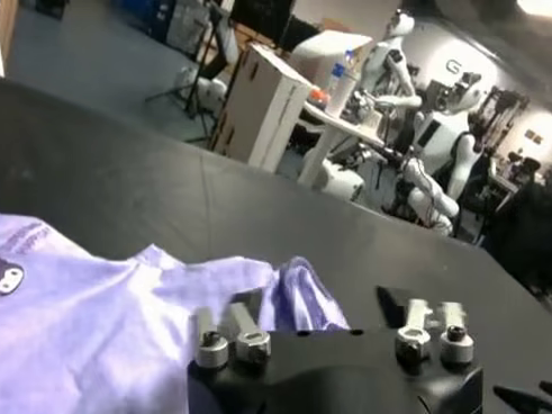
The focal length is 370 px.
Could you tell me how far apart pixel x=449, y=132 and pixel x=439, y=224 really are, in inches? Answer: 20.0 inches
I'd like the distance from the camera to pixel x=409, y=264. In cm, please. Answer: 53.7 centimeters
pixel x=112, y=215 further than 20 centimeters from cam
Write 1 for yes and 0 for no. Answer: 1
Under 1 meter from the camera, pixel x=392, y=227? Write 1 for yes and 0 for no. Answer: 1
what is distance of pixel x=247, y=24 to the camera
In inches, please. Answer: 85.0 inches
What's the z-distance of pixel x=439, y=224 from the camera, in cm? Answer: 199.4 centimeters
